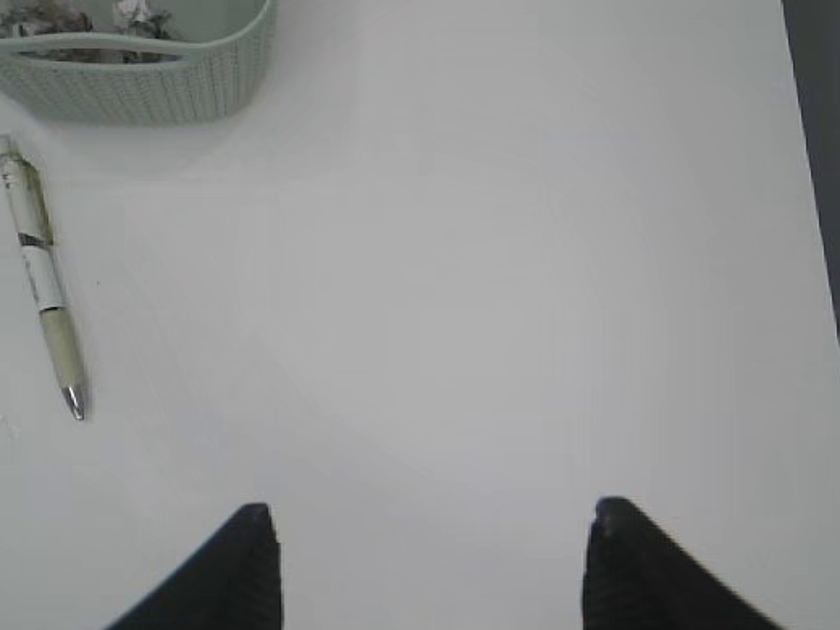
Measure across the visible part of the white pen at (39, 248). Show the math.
Physical size ≈ 15.0 cm
Edge pixels: (9, 135), (84, 416)
Apparent size = √((84 − 9)² + (416 − 135)²) = 291 px
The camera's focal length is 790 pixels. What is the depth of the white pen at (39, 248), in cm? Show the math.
Depth = focal length × physical size ÷ apparent size = 790 × 15.0 ÷ 291 = 40.7 cm
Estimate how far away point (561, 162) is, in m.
0.46
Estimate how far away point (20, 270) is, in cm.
39.5
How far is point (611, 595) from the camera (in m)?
0.11
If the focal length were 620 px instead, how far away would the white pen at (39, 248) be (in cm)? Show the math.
Depth = focal length × physical size ÷ apparent size = 620 × 15.0 ÷ 291 = 32.0 cm
